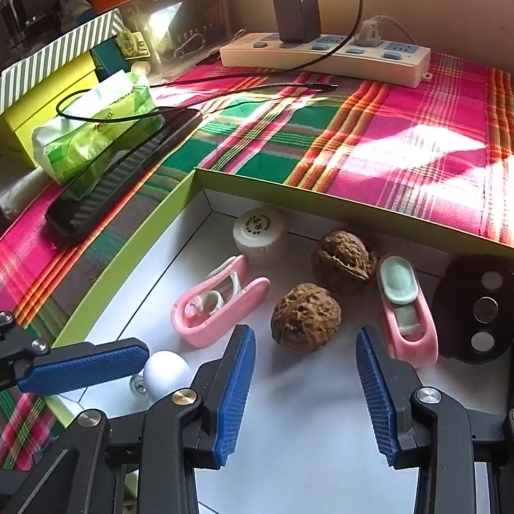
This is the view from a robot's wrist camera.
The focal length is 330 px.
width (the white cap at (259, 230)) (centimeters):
2.6
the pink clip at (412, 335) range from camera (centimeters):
11.9
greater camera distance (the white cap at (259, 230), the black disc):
white cap
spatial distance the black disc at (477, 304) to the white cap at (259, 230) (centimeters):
10.7
